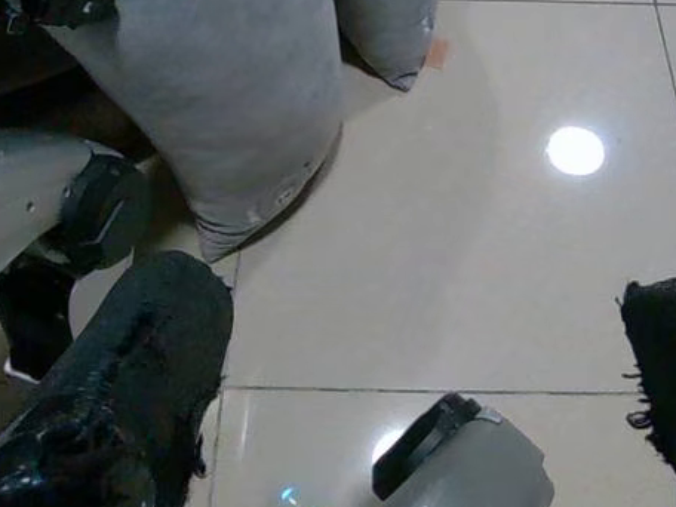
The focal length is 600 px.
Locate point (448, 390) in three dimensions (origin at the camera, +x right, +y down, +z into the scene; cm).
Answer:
(12.3, 15.3, 66.7)

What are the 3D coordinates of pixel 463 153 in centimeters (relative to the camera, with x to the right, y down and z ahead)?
(16.3, -13.0, 77.2)

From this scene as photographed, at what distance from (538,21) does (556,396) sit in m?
0.531

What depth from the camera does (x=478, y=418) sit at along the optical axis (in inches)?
12.86

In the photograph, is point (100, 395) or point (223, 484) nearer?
point (100, 395)

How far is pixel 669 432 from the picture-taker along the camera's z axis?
88 millimetres

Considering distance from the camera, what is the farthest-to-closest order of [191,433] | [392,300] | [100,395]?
[392,300] > [191,433] > [100,395]

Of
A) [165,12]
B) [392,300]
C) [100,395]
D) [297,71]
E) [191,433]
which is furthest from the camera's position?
[392,300]

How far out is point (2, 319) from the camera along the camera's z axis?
0.483 m

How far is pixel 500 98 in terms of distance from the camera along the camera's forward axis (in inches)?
31.50

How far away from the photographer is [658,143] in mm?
767

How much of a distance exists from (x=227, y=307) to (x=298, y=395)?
0.592 m

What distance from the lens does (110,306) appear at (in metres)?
0.080

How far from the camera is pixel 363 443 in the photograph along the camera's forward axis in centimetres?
65.4

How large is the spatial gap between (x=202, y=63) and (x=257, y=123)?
9.4 cm

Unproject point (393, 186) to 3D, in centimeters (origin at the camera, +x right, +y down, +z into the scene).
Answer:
(7.0, -8.5, 75.9)

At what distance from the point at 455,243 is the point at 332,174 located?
0.179 m

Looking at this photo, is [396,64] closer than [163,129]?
No

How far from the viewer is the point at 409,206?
29.44 inches

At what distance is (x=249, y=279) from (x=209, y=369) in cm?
63.9

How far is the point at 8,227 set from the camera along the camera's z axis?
37.6 cm

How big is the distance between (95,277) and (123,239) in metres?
0.047
